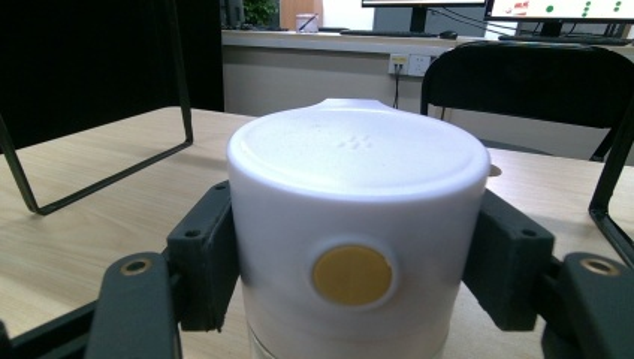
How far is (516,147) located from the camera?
106.1cm

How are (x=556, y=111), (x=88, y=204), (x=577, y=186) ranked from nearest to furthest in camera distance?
1. (x=88, y=204)
2. (x=577, y=186)
3. (x=556, y=111)

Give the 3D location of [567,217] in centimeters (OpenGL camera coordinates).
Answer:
(22.8, -3.6, -29.1)

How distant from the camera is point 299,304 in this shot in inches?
2.69

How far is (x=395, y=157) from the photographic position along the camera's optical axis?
69mm

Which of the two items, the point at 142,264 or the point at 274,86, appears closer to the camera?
the point at 142,264

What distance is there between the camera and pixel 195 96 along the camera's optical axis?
55.73 inches

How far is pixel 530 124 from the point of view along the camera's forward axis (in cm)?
127.3

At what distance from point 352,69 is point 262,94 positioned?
0.493m

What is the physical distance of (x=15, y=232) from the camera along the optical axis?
0.256 meters

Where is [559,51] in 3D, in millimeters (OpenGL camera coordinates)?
(491, 254, -648)

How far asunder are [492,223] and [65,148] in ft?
1.656

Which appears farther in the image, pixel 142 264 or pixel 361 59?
pixel 361 59

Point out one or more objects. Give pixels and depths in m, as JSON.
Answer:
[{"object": "white lid", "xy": [358, 195], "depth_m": 0.057}]

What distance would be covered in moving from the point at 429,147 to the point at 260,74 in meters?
1.678

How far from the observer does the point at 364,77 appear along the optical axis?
4.833 feet

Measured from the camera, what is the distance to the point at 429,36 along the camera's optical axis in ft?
4.744

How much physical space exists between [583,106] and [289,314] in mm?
898
